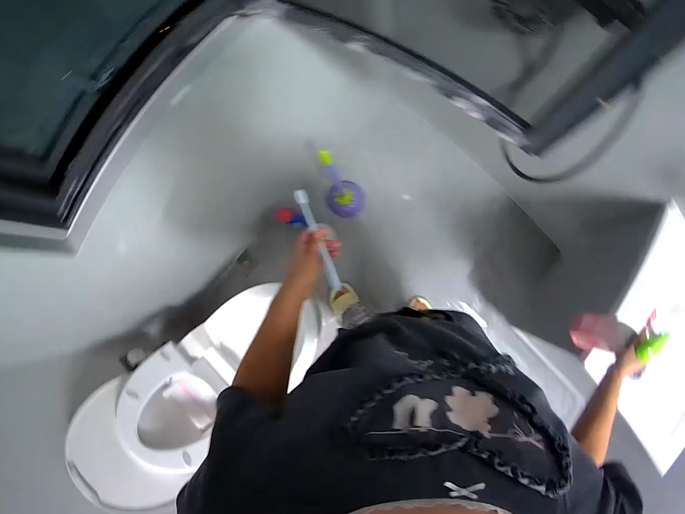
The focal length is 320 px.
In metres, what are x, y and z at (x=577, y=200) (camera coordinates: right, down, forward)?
(0.699, -0.162, 0.737)

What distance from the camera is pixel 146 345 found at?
98.8cm

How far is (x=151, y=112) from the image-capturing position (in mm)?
549

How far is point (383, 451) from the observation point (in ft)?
0.608

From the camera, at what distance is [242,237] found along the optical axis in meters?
1.322

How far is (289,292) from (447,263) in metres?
1.000

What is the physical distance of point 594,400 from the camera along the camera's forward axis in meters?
0.370

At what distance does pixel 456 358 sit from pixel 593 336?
44.6cm

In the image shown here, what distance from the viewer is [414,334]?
368 mm

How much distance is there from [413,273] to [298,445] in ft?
4.002

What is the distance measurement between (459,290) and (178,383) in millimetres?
1181

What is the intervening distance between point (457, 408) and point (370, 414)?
0.277ft

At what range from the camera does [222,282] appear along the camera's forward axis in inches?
52.35

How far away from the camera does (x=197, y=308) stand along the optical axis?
120.1 centimetres

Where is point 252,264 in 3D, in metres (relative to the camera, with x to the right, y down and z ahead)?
(-0.423, 0.039, 1.452)

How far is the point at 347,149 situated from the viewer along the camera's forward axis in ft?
4.252

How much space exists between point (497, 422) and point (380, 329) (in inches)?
7.99

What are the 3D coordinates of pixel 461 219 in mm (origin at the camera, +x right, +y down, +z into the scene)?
(510, -159, 1280)
